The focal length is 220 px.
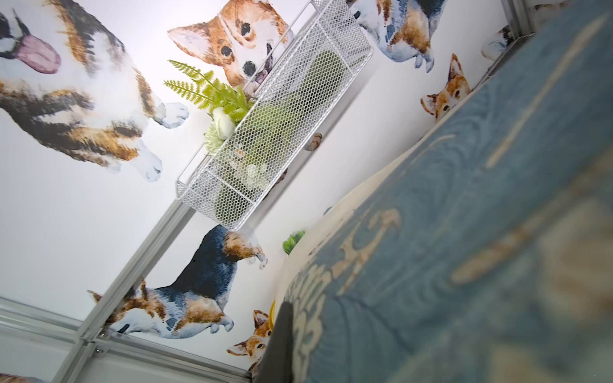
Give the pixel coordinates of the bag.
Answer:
(467, 236)

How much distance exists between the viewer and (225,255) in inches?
20.40

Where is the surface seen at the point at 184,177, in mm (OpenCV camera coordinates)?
(-249, -27, 440)

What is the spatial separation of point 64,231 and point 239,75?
427 millimetres

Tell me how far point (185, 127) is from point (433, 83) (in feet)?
1.966

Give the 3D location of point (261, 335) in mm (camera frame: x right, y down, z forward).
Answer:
(-128, 380, 622)

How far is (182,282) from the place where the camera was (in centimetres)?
50.0

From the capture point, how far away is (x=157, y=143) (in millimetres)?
409

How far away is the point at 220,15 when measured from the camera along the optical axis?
0.390 m

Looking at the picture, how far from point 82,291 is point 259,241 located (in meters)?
0.360

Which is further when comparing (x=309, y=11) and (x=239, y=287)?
(x=239, y=287)

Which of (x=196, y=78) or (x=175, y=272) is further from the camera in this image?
(x=175, y=272)

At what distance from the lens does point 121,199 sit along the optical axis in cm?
41.1

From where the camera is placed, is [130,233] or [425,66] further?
[425,66]

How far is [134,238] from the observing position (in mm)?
437

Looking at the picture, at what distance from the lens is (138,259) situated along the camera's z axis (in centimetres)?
43.3

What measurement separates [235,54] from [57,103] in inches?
11.85

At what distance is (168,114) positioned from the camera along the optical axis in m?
0.403
